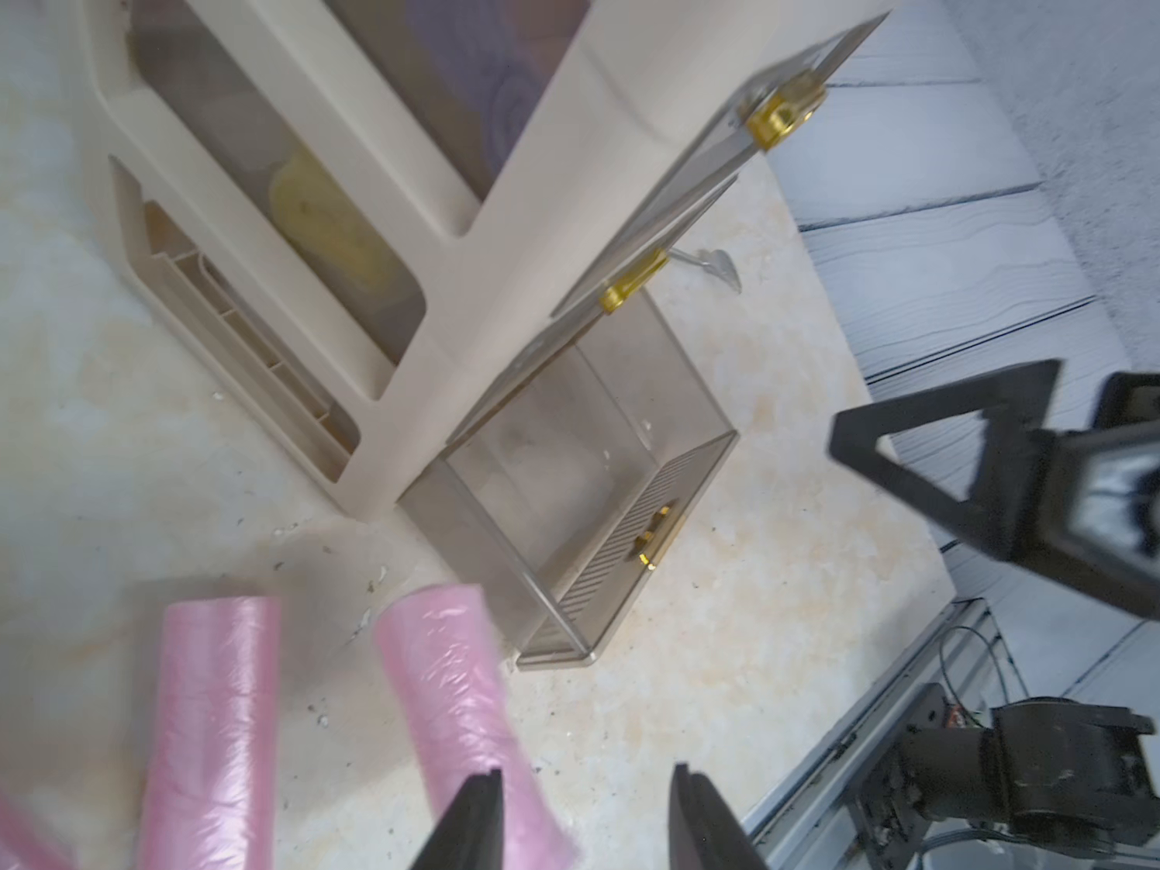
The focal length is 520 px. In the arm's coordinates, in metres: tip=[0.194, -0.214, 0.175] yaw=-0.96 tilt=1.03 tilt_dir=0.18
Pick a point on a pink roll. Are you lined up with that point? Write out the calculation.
Pink roll: at (205, 851)
Going straight down, the gripper lands at: (347, 763)
Error right in the image ≈ -0.045 m
Error up in the image ≈ -0.022 m
Image right, in the arm's axes = (cos(yaw), sin(yaw)) = (cos(-0.96), sin(-0.96)) = (0.574, -0.819)
Image up, in the arm's axes = (-sin(yaw), cos(yaw)) = (0.819, 0.574)
Move = error right × image right + error up × image up = -0.045 × (0.574, -0.819) + (-0.022) × (0.819, 0.574) = (-0.044, 0.024) m
Goal = tip + move = (0.194, -0.214) + (-0.044, 0.024) = (0.150, -0.190) m
Length of the move = √((-0.044)² + 0.024²) = 0.050 m
Lined up (within 0.02 m)? 0.050 ≥ 0.02, so no
